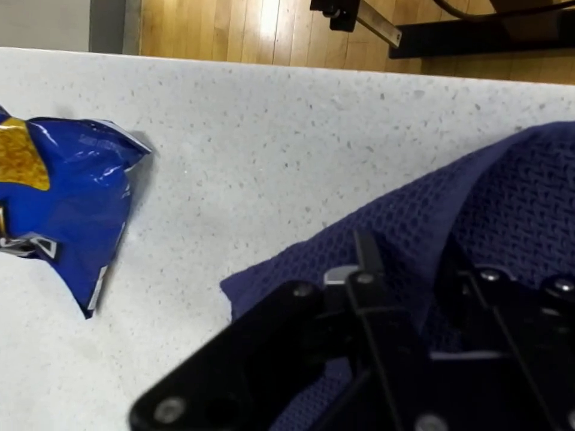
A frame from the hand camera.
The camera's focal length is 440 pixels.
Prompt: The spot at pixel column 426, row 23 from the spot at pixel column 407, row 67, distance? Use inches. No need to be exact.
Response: 5

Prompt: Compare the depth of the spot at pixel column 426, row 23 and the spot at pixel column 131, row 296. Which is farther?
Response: spot at pixel column 426, row 23

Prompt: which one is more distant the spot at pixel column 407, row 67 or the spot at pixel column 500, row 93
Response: spot at pixel column 407, row 67

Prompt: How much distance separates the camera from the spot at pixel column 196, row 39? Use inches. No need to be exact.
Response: 59

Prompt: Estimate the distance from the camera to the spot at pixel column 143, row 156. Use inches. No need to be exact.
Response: 11

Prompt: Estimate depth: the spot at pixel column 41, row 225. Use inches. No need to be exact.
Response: 11

